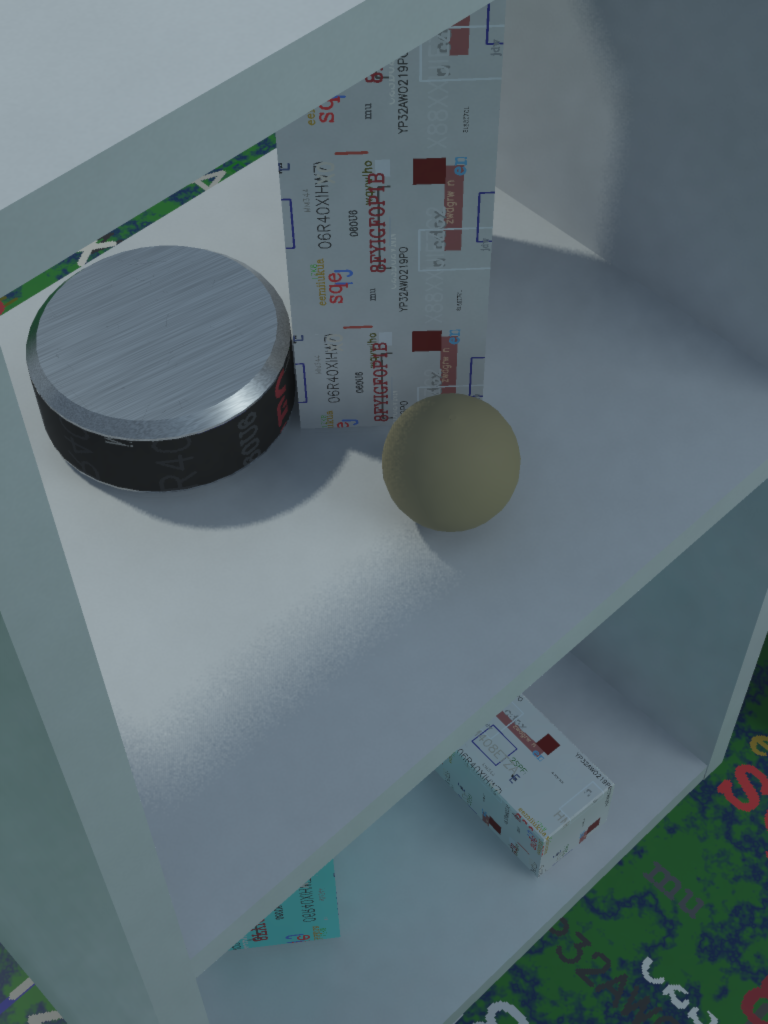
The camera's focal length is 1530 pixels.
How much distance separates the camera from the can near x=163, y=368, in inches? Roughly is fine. about 19 in
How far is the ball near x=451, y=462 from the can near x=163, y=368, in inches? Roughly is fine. about 4 in
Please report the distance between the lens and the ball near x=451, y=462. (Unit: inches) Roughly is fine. about 18 in
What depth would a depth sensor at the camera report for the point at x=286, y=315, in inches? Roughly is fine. about 20 in
